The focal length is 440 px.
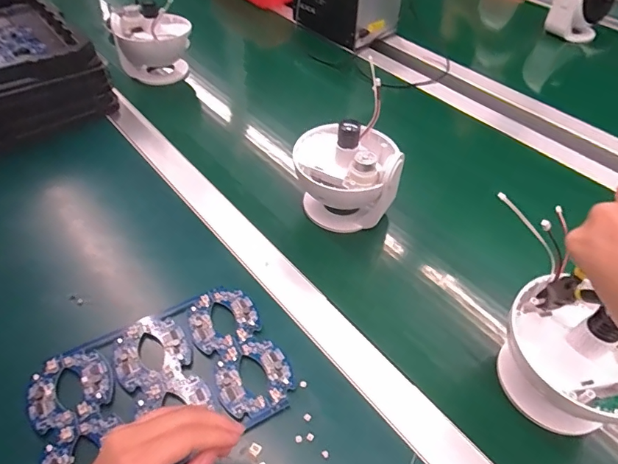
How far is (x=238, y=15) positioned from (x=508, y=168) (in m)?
0.786

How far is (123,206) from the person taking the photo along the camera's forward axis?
51.9 cm

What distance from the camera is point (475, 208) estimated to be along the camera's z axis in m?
1.077

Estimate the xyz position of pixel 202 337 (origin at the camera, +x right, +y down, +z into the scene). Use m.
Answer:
(-0.098, 0.097, 0.409)

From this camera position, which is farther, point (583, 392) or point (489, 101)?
point (489, 101)

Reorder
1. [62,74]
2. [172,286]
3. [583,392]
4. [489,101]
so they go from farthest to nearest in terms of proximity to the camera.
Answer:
[489,101], [62,74], [172,286], [583,392]

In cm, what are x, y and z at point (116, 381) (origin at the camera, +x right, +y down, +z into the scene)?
(-16.4, 12.8, 37.6)

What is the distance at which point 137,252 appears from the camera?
1.573 feet

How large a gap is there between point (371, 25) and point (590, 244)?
0.690m

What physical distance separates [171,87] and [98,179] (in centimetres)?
30.6

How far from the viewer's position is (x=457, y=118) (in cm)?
100.3

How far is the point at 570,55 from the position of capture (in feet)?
3.128

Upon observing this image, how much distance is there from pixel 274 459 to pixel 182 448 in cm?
10.0

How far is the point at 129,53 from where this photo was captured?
739 mm

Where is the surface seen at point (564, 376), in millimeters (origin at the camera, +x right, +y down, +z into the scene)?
(190, 107, 335)

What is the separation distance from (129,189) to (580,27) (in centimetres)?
92.6

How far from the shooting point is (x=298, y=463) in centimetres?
34.3

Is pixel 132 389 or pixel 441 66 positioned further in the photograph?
pixel 441 66

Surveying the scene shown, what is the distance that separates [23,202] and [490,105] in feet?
2.570

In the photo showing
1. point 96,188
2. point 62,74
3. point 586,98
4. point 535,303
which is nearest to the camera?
point 535,303

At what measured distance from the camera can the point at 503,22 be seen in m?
1.310

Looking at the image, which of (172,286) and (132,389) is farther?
(172,286)

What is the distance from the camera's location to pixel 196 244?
489 millimetres
